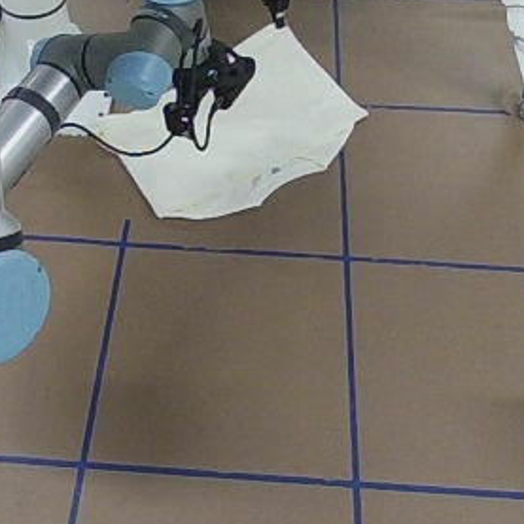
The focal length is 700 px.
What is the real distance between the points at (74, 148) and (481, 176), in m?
0.797
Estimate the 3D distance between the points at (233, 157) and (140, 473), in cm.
63.7
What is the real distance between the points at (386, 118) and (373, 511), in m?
0.812
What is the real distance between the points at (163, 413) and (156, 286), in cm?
23.3
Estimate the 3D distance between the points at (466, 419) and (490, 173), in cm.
52.8
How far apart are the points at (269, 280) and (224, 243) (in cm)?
11.3
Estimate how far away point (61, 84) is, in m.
0.915
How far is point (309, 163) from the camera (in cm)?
136.2
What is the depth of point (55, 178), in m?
1.340
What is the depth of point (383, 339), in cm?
114.3
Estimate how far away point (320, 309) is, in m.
1.178
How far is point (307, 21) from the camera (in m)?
1.633
